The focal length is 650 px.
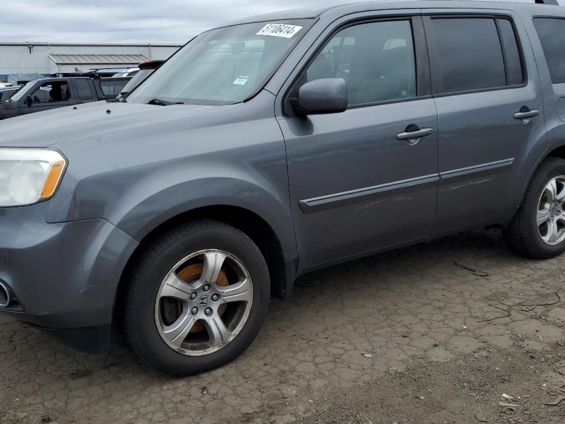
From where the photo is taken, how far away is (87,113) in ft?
12.2

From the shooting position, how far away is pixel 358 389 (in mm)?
3185

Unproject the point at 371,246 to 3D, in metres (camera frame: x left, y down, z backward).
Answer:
(-0.54, 0.21, -3.97)

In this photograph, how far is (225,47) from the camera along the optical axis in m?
4.16

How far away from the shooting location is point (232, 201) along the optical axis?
3267mm

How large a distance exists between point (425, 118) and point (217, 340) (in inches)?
73.0

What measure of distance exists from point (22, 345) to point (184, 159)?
1.61m

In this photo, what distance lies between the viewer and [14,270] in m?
2.87

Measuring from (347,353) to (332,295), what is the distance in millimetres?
934

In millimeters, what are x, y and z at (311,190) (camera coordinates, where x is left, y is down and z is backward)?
(-158, -120, -3580)

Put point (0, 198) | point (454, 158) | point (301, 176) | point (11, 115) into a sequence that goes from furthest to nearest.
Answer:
point (11, 115) > point (454, 158) > point (301, 176) > point (0, 198)

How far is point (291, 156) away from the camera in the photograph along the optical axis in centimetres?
348

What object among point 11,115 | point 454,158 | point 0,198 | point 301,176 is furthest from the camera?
point 11,115

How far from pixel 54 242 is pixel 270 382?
1271 mm

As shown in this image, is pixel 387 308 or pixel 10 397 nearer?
pixel 10 397

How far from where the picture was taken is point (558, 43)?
4923 millimetres

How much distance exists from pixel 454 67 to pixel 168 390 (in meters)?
2.70

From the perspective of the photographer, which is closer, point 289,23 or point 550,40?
point 289,23

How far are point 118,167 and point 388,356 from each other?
5.73 feet

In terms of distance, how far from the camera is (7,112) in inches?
529

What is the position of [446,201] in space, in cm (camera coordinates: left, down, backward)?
(-106, -7, -422)

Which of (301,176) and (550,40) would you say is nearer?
(301,176)

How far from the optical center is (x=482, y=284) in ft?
15.1
